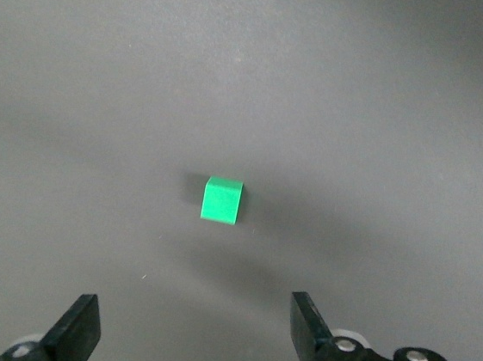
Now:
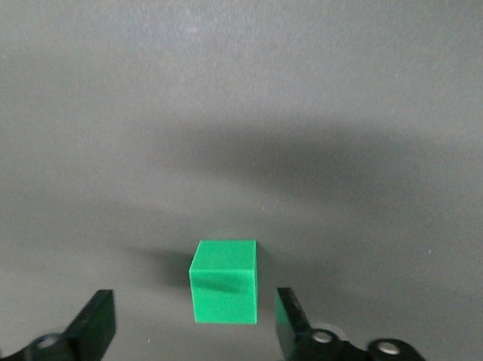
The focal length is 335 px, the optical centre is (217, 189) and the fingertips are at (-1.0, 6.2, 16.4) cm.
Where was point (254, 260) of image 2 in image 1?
[240, 190]
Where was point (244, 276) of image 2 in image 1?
[234, 194]
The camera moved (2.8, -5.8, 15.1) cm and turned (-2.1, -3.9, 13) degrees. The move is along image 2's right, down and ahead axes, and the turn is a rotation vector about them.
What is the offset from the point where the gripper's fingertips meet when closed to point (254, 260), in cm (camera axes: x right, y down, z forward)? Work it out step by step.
In image 1: (240, 190)
Lens distortion: small
Corrected for the turn = (240, 190) rotated by (2.1, 3.9, -13) degrees = (261, 170)
Shift in y = 170 − 260 = -90 px
Pixels from centre = 170 − 189 = -19 px
Depth = (focal length × move down − pixels from centre × move ahead) / shift = (335 × (-5.8) − (-19) × 15.1) / (-90) = (-1943 − (-286.9)) / (-90) = -1656.1 / (-90) = 18.4 cm
Right of the camera = (x − centre x) × depth / focal length = (254 − 217) × 18.4 / 335 = 2.0 cm
Down from the camera = (y − centre y) × depth / focal length = (260 − 189) × 18.4 / 335 = 3.9 cm
From the fingertips = (right, down, depth) − fingertips = (2.0, 3.9, 18.4) − (-1.0, 6.2, 16.4) = (3.0, -2.3, 2.0) cm
If I closed now, would that point be between the fingertips? no
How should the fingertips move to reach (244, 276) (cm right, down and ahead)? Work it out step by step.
In image 1: (234, 194)
Lens distortion: small
Corrected for the turn = (234, 194) rotated by (2.1, 3.9, -13) degrees = (256, 175)
Shift in y = 175 − 276 = -101 px
Pixels from centre = 175 − 189 = -14 px
Depth = (focal length × move down − pixels from centre × move ahead) / shift = (335 × (-5.8) − (-14) × 15.1) / (-101) = (-1943 − (-211.4)) / (-101) = -1731.6 / (-101) = 17.1 cm
Right of the camera = (x − centre x) × depth / focal length = (244 − 217) × 17.1 / 335 = 1.4 cm
Down from the camera = (y − centre y) × depth / focal length = (276 − 189) × 17.1 / 335 = 4.4 cm
From the fingertips = (right, down, depth) − fingertips = (1.4, 4.4, 17.1) − (-1.0, 6.2, 16.4) = (2.4, -1.8, 0.7) cm
If I closed now, would that point be between the fingertips? maybe
